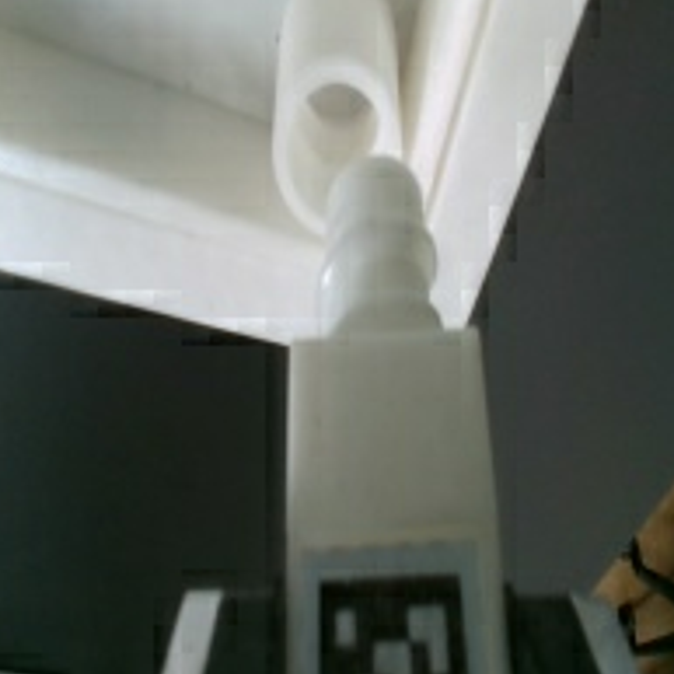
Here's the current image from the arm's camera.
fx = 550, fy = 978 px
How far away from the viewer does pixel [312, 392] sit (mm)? It's 80 mm away.
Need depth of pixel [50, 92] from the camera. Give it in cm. 15.1 cm from the camera.
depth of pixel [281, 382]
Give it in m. 0.226 m.
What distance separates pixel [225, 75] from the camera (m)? Roughly 0.160 m.
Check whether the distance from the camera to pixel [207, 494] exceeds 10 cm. yes
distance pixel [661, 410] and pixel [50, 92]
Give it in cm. approx 24.1 cm
